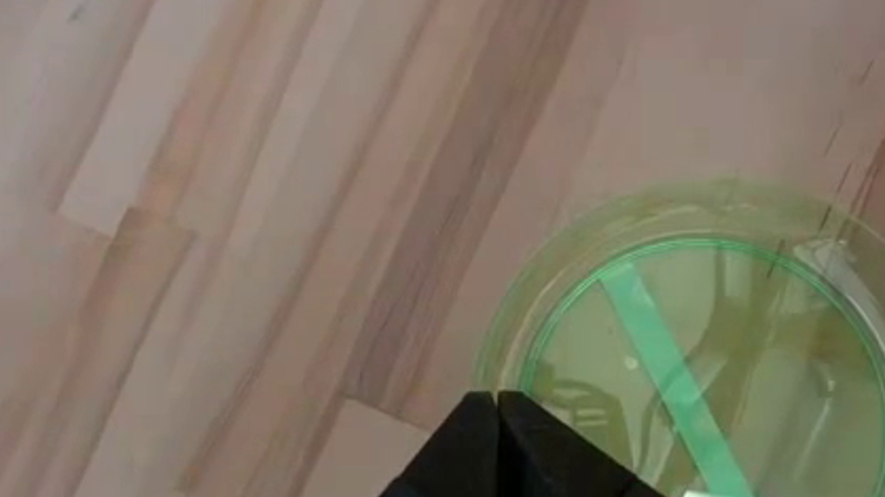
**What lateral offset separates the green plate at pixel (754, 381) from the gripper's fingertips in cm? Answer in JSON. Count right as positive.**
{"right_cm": 9.3}

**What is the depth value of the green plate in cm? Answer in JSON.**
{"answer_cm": 22.7}

